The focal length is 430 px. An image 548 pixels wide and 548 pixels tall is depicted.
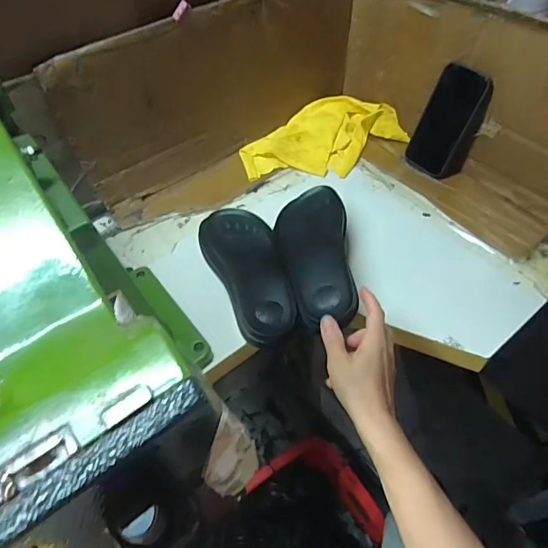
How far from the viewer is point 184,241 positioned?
661 millimetres

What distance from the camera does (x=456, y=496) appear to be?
1155 millimetres

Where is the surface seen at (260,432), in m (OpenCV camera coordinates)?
(-0.039, 0.464, 1.269)

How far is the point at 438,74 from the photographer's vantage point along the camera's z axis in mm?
717

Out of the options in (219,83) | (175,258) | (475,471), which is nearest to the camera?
(175,258)

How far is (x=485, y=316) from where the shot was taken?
622 mm

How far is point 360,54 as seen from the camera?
32.05 inches

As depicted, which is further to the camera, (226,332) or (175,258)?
(175,258)

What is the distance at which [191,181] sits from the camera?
2.437ft

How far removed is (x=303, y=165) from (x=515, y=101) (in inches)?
13.18

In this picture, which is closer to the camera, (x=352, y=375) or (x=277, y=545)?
(x=352, y=375)

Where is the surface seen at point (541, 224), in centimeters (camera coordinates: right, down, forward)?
(40.8, -7.6, 65.6)

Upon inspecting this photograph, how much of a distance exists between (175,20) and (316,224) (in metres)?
0.348

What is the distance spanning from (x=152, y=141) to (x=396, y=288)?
0.465m

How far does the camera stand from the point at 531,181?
2.161 ft

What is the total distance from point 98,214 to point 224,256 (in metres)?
0.246

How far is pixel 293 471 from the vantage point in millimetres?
988

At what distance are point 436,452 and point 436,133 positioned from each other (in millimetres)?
932

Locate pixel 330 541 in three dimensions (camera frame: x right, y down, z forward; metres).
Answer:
(0.120, 0.572, 0.931)

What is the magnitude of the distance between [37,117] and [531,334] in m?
1.556

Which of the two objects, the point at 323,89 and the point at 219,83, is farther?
the point at 323,89

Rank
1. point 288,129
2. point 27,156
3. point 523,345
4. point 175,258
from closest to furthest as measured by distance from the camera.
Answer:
point 27,156
point 175,258
point 288,129
point 523,345

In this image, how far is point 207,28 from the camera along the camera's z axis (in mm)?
637
